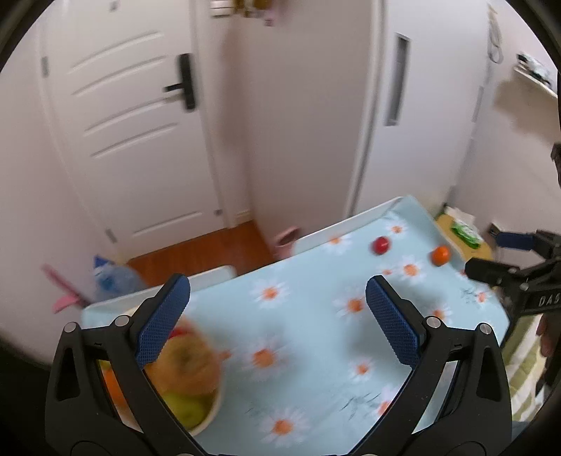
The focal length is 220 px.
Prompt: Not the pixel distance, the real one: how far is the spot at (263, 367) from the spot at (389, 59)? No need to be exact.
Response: ~0.52 metres.

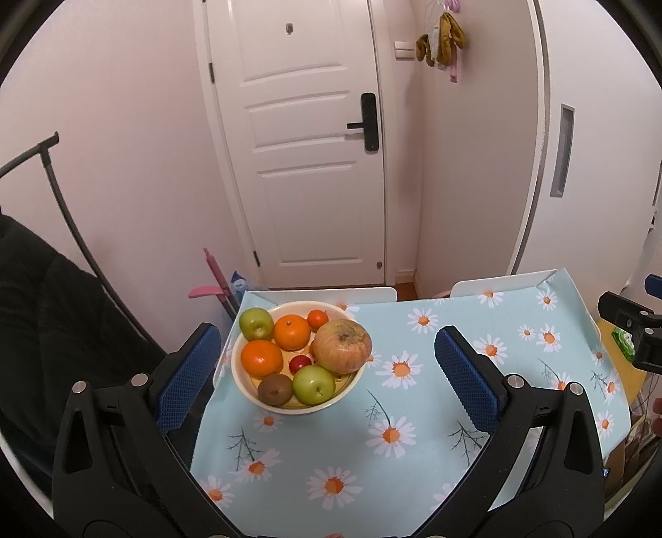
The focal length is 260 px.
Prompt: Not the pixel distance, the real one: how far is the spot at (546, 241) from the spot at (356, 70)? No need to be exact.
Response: ~0.97 metres.

